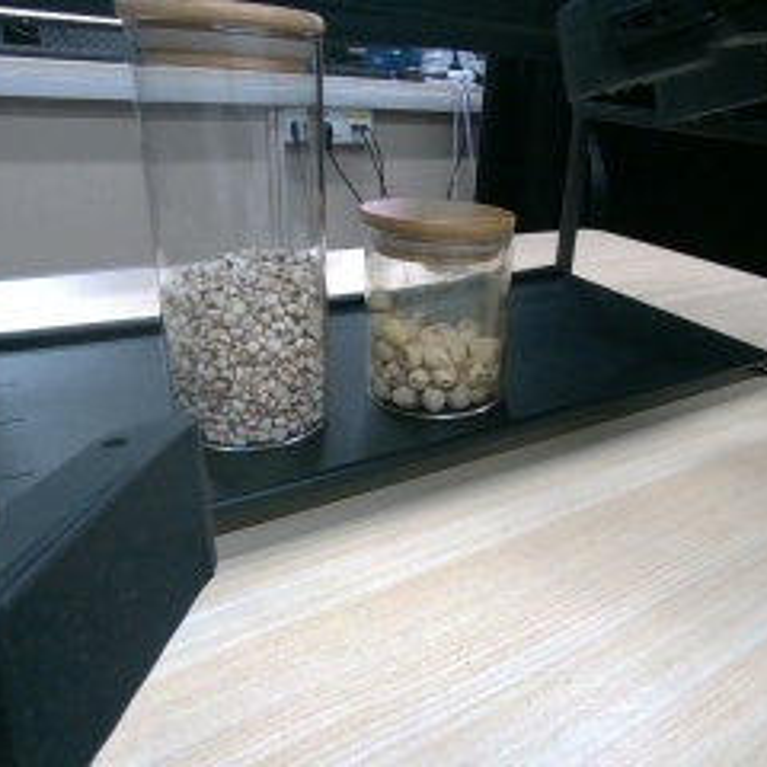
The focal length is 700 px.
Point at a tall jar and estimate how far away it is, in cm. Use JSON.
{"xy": [225, 55], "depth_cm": 22.8}
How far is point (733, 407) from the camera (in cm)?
38.7
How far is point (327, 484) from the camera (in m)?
0.26
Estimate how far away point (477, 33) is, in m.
0.42
